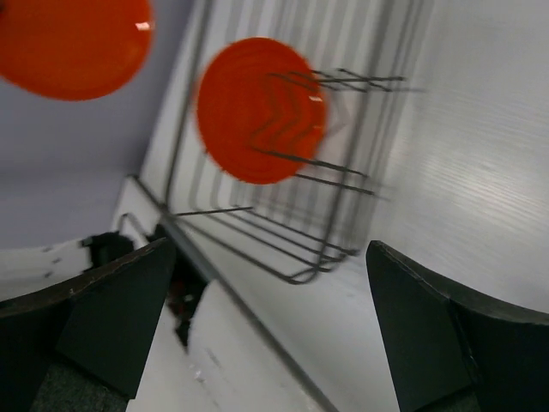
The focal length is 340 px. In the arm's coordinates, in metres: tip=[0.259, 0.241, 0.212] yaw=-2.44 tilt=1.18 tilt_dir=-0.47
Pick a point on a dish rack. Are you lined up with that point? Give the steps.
Dish rack: pixel (296, 227)
Spot straight below the gripper: (424, 255)
Error right in the image ≈ -0.143 m
Error up in the image ≈ 0.033 m
Image right, in the arm's axes = (cos(yaw), sin(yaw)) = (cos(-2.44), sin(-2.44)) = (-0.764, -0.645)
Image up, in the arm's axes = (-sin(yaw), cos(yaw)) = (0.645, -0.764)
Move = error right × image right + error up × image up = -0.143 × (-0.764, -0.645) + 0.033 × (0.645, -0.764) = (0.131, 0.067) m
Target = tip + move = (0.259, 0.241) + (0.131, 0.067) = (0.390, 0.308) m
Distance to move = √(0.131² + 0.067²) = 0.147 m
Lined up (within 0.02 m)? 0.147 ≥ 0.02, so no
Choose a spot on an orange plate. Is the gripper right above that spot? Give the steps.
Orange plate: pixel (252, 113)
Spot straight below the gripper: (424, 255)
Error right in the image ≈ -0.144 m
Error up in the image ≈ 0.149 m
Image right, in the arm's axes = (cos(yaw), sin(yaw)) = (cos(-2.44), sin(-2.44)) = (-0.764, -0.645)
Image up, in the arm's axes = (-sin(yaw), cos(yaw)) = (0.645, -0.764)
Move = error right × image right + error up × image up = -0.144 × (-0.764, -0.645) + 0.149 × (0.645, -0.764) = (0.206, -0.021) m
Target = tip + move = (0.259, 0.241) + (0.206, -0.021) = (0.465, 0.220) m
Distance to move = √(0.206² + (-0.021)²) = 0.207 m
Lined up (within 0.02 m)? 0.207 ≥ 0.02, so no
